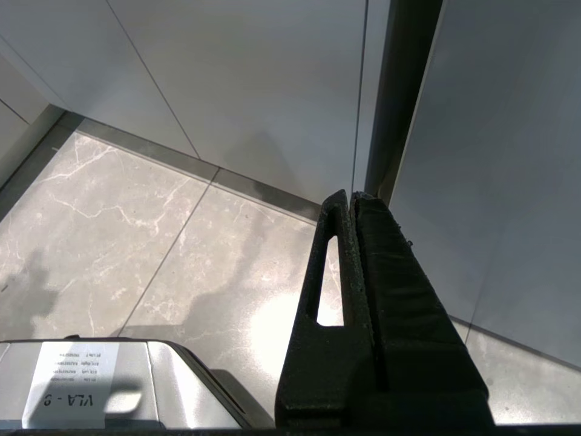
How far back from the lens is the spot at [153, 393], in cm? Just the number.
48.4
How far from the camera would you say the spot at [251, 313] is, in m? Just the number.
0.780
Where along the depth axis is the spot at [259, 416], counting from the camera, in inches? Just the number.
27.8
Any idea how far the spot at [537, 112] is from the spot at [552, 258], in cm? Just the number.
21.3
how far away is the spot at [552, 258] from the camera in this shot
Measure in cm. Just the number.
37.4
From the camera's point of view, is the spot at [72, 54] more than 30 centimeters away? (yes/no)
yes
